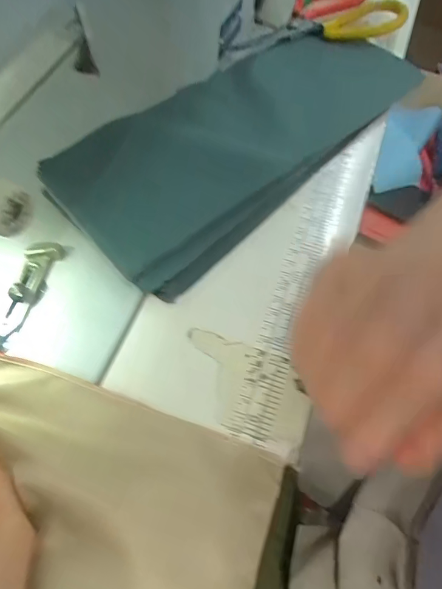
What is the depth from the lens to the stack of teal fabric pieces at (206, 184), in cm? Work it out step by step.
Opposite edges: (122, 273), (379, 46)
True size across the line of sight ≈ 28.1 cm
Size in the image = √((379 − 122)² + (273 − 46)²) = 343 px
Focal length ≈ 410 px
Distance from the camera = focal length × true size ÷ size in the image = 410 × 28.1 ÷ 343 = 33.6 cm
